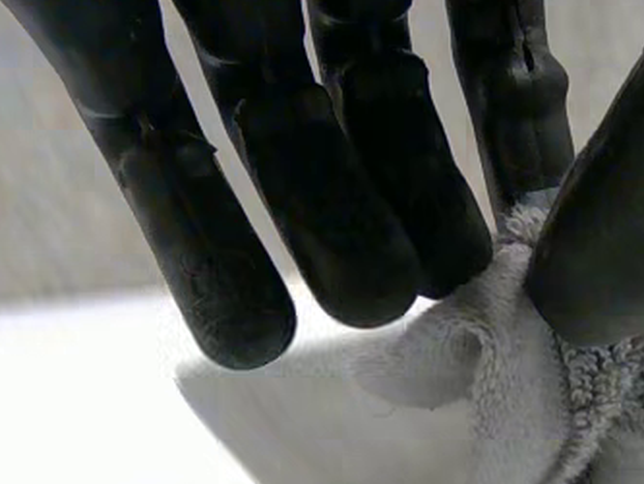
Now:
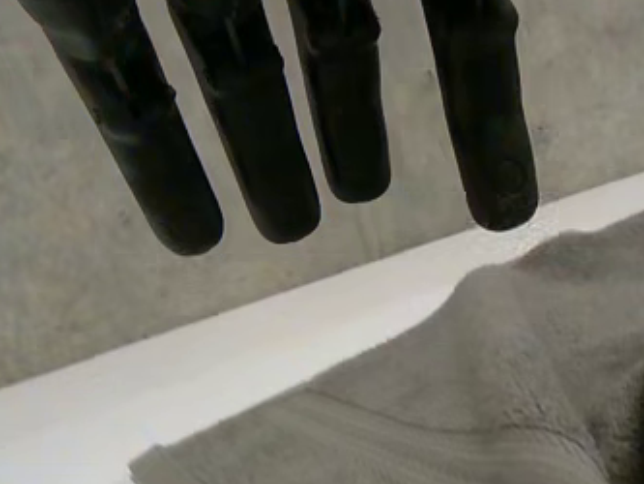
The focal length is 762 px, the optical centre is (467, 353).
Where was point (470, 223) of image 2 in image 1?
hidden
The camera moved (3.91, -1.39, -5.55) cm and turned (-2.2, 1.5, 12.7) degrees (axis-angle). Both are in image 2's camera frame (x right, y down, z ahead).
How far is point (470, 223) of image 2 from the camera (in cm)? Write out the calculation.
In image 1: hidden, so can't triangulate
Depth by eye ≈ 78.8 cm
